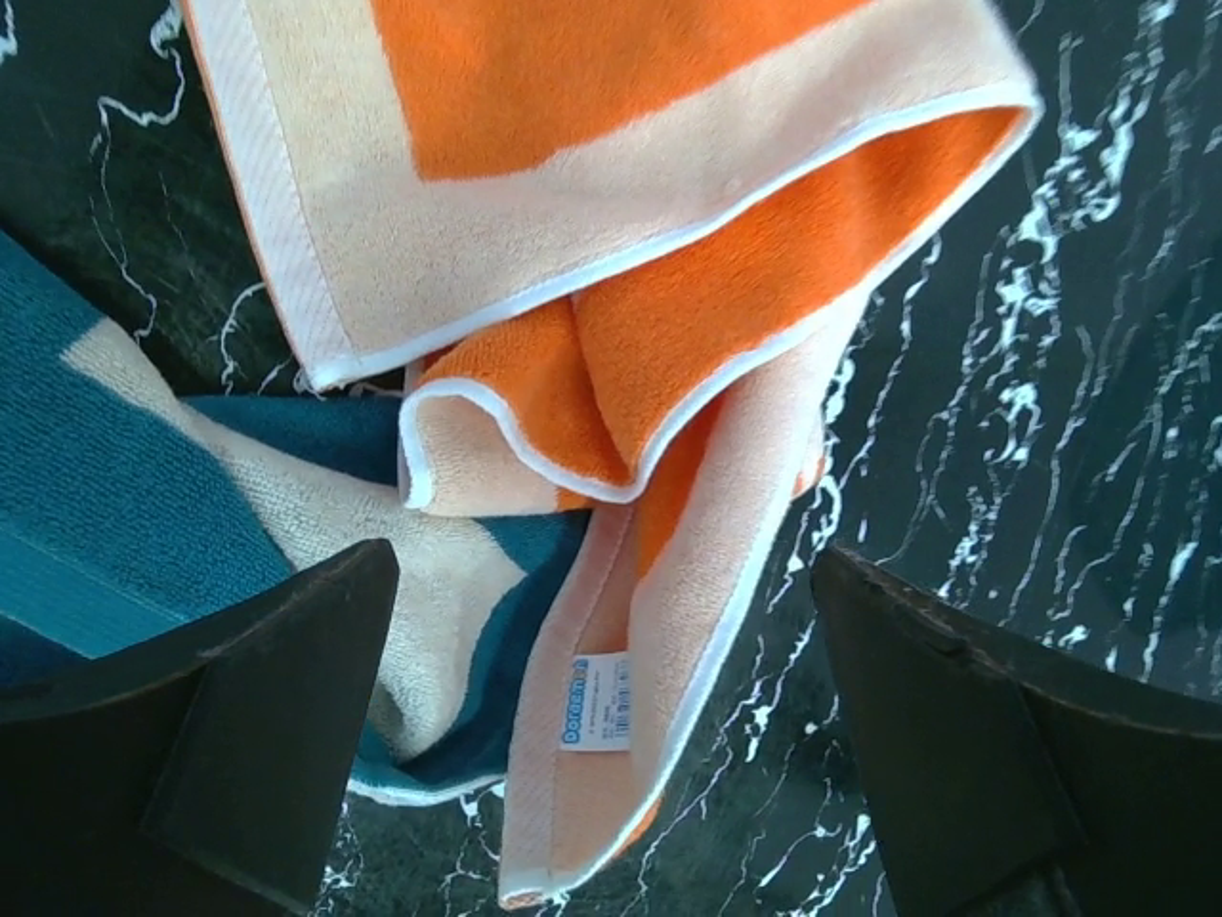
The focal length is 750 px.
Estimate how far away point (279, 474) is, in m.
0.201
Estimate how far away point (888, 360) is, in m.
0.333
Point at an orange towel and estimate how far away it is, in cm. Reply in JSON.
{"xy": [621, 218], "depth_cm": 21.1}
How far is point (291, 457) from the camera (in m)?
0.209
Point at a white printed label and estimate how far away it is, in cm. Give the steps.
Pixel: (596, 705)
Endpoints: (594, 656), (594, 751)
Size in pixels = 751 - 656 = 95 px
Actual size: about 3.3 cm
Depth = focal length * actual size / size in pixels = 750 * 3.3 / 95 = 26.1 cm
